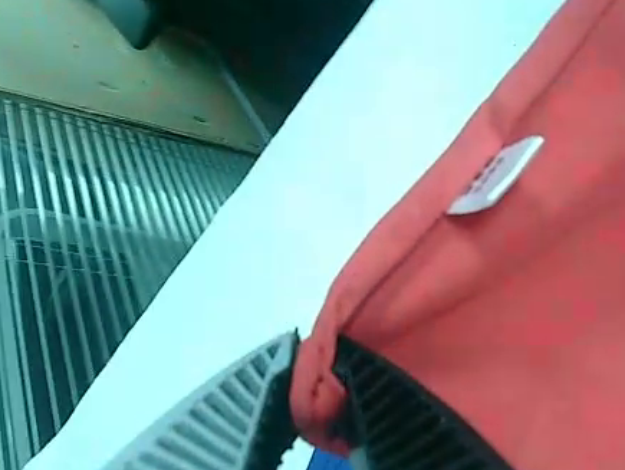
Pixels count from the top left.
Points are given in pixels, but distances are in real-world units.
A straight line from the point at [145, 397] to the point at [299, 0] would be 43.5 centimeters long.
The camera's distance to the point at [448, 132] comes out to 29.9 centimeters.
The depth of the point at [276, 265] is 37.0 centimeters.
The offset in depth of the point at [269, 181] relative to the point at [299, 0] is -28.6 centimeters.
